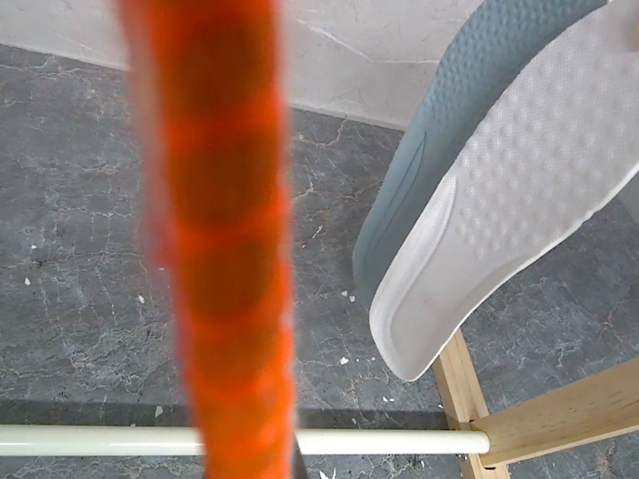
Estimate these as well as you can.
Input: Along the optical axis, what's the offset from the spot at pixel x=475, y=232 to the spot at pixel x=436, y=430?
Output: ~0.121 m.
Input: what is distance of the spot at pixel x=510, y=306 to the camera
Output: ~0.452 m.
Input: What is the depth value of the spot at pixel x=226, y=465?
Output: ~0.063 m.
